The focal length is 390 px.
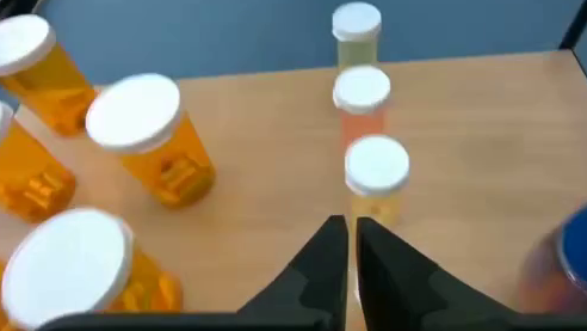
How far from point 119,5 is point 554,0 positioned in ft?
1.444

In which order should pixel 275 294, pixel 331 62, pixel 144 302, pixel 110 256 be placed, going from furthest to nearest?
pixel 331 62
pixel 144 302
pixel 110 256
pixel 275 294

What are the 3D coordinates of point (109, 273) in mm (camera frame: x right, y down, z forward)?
(-66, 38, 141)

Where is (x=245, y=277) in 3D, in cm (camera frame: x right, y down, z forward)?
(-2.5, 5.8, 20.2)

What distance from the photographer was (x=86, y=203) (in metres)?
0.242

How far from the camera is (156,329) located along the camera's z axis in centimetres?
3.5

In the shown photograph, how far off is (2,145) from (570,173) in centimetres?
29.9

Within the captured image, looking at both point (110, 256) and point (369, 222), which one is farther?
point (110, 256)

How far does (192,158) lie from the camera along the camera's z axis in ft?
0.704

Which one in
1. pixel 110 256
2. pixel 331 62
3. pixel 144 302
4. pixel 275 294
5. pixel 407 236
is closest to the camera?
pixel 275 294

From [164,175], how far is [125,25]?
0.270 metres

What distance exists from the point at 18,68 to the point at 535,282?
10.87 inches

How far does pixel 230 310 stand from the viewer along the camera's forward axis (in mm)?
194

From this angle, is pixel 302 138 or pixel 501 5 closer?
pixel 302 138

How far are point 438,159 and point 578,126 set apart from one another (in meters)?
0.089

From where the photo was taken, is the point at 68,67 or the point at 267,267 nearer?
the point at 267,267

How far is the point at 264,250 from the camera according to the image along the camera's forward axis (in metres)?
0.209

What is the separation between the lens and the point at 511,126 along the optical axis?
22.9cm

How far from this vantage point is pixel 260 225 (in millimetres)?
217

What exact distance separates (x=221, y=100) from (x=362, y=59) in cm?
10.8

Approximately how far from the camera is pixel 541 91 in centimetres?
24.0

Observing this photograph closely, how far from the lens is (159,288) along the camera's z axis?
7.12 inches

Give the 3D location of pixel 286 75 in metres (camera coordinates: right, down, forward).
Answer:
(-0.004, -0.064, 0.279)
